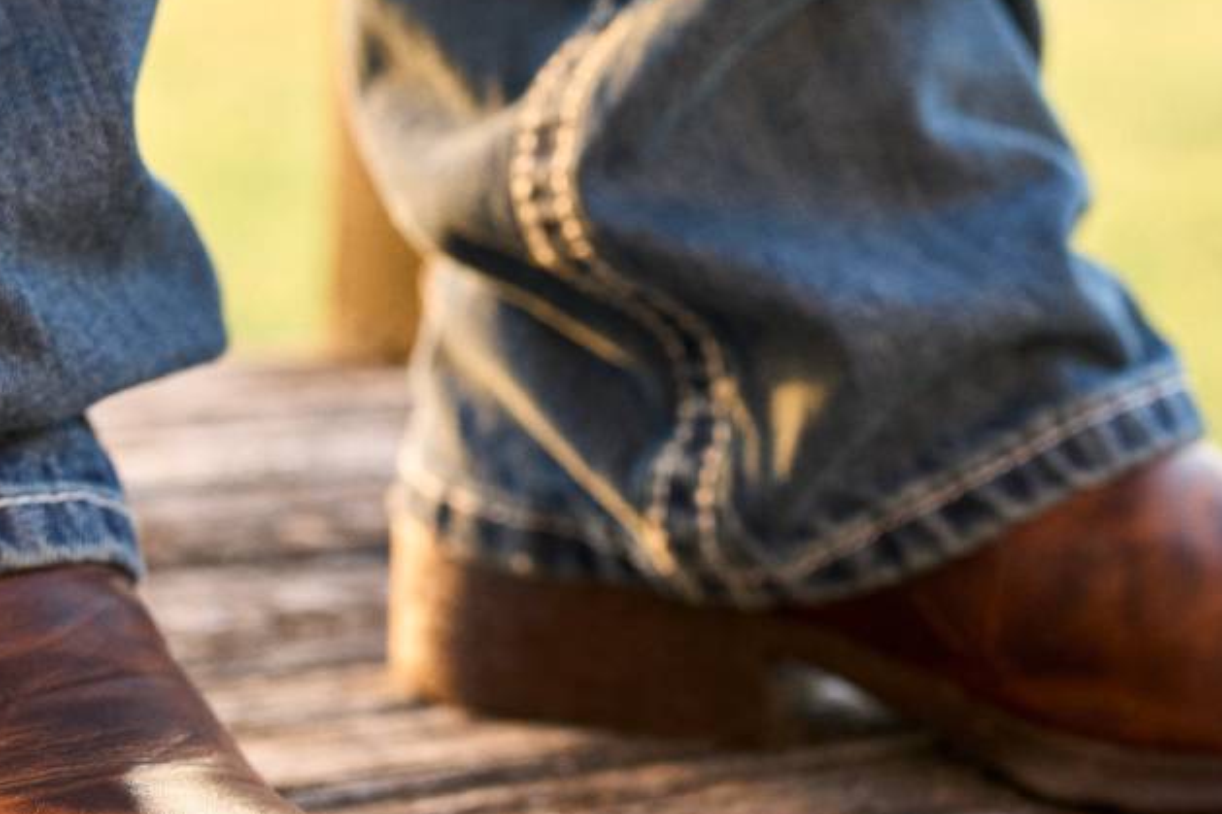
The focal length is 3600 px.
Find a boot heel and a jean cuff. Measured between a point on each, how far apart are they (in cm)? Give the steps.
Boot heel: at (579, 651), depth ≈ 82.8 cm
Jean cuff: at (857, 535), depth ≈ 79.5 cm
Difference across the image ≈ 6.7 cm
Depth difference = 82.8 - 79.5 = 3.3 cm
Straight-line distance = √(difference across the image² + depth difference²) = √(6.7² + 3.3²) = 7.5 cm
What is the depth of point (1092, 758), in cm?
78.4
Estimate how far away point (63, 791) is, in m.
0.63
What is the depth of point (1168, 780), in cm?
77.8
